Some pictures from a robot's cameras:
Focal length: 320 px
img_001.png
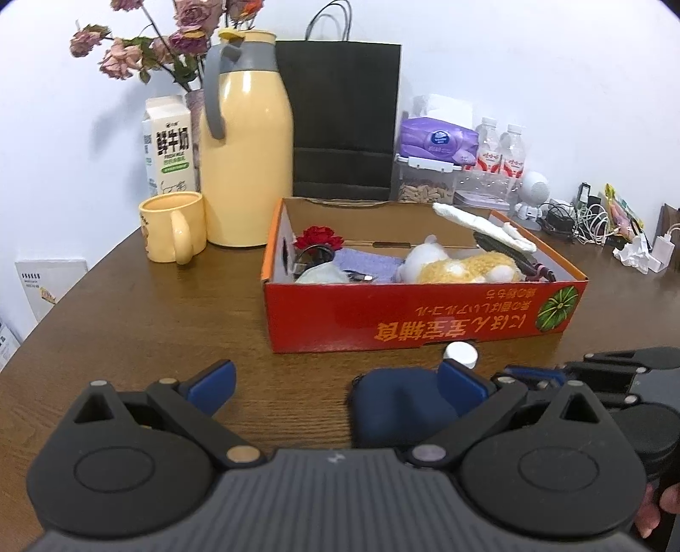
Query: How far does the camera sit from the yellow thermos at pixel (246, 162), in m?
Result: 0.381
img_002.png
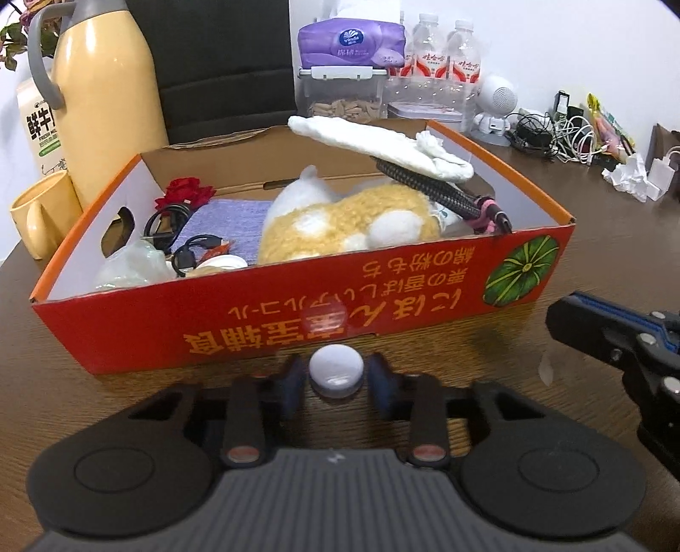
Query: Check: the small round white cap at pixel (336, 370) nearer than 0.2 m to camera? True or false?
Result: true
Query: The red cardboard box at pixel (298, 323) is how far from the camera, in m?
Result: 0.158
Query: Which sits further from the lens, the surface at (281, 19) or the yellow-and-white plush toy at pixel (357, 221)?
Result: surface at (281, 19)
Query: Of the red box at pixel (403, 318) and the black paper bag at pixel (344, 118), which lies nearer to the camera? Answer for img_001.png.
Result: red box
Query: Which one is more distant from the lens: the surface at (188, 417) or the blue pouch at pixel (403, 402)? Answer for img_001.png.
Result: blue pouch at pixel (403, 402)
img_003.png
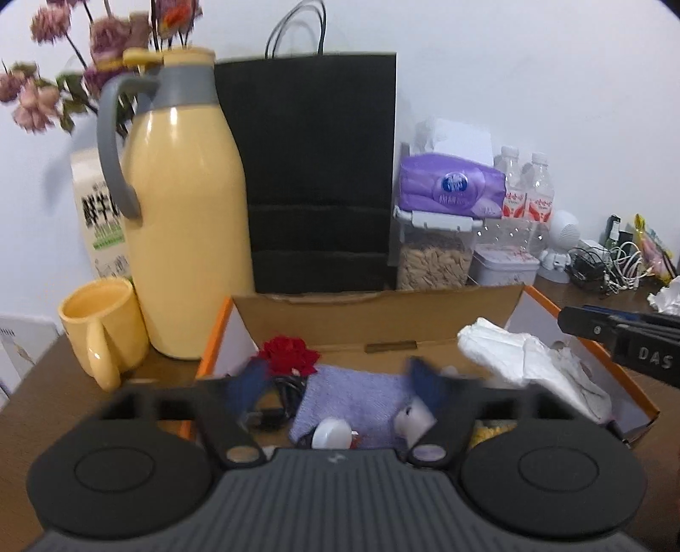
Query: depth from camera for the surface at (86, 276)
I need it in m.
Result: 0.534
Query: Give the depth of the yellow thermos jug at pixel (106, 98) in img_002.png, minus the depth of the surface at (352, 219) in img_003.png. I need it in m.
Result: -0.181
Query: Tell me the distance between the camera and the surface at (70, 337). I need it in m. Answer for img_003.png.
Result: 0.235
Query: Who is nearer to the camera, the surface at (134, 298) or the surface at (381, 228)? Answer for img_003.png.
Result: surface at (134, 298)
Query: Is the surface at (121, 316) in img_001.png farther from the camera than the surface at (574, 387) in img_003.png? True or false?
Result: true
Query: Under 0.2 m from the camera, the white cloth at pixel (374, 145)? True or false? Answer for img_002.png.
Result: true
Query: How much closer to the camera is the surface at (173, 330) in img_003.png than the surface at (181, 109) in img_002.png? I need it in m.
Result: 0.074
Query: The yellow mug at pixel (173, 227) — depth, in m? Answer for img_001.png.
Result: 0.343
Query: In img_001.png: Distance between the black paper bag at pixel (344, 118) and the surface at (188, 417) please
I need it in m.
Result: 0.525
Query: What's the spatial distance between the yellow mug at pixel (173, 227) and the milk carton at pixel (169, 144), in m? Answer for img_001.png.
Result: 0.198
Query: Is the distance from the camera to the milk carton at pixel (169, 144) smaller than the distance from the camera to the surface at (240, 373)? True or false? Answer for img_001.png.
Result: false
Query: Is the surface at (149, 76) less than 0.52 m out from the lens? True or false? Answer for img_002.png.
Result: true
